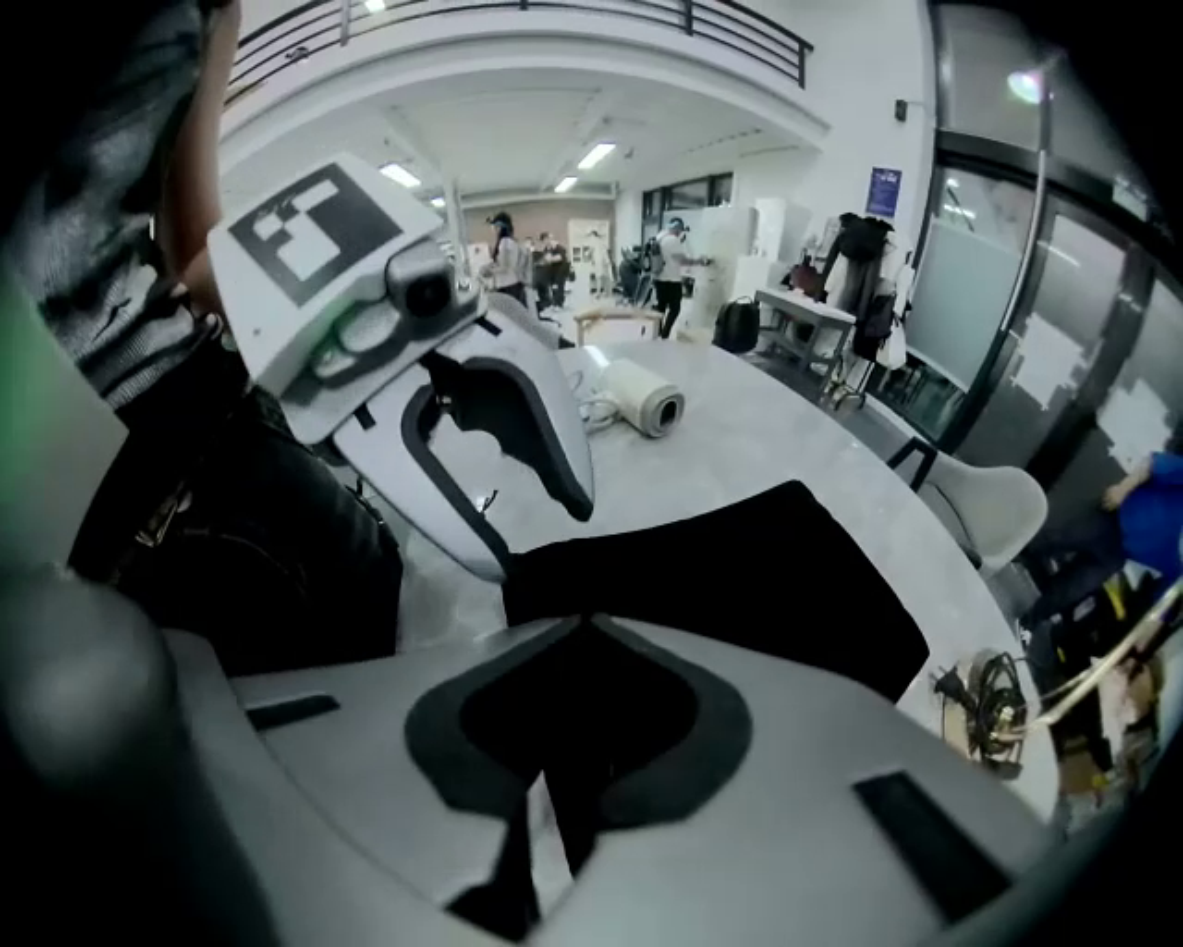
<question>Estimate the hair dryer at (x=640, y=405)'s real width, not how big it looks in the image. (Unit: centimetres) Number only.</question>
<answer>7.2</answer>
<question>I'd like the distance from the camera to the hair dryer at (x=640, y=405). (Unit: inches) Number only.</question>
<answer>13.3</answer>
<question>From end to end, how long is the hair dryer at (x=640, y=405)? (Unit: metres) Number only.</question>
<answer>0.120</answer>
